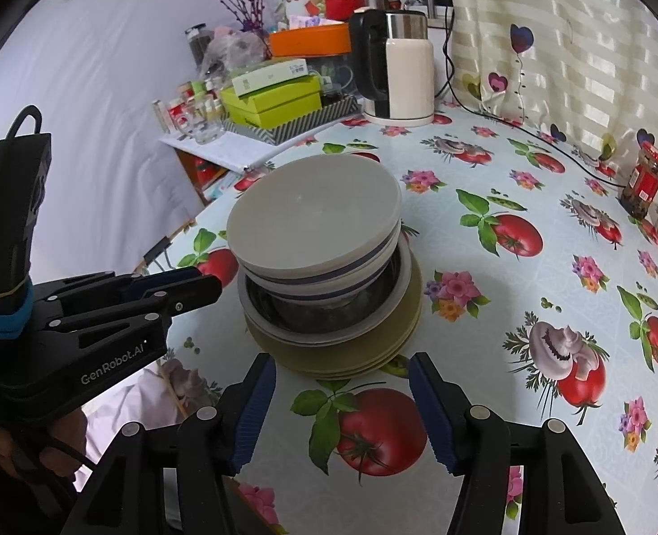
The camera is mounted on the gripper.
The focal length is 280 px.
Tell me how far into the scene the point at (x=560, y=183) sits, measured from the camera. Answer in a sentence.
It's roughly 30.8 centimetres from the lens.
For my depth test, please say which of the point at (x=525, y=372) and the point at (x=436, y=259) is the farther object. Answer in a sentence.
The point at (x=436, y=259) is further.
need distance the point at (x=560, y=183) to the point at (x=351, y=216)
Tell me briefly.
Roughly 39.9 centimetres.
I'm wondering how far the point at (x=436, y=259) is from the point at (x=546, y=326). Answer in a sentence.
It comes to 12.8 centimetres.
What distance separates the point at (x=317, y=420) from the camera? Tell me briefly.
Roughly 18.3 centimetres.
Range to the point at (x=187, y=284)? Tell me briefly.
14.7 centimetres or so.
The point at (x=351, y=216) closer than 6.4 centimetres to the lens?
nope
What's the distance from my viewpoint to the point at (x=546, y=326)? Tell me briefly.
About 18.7 centimetres.
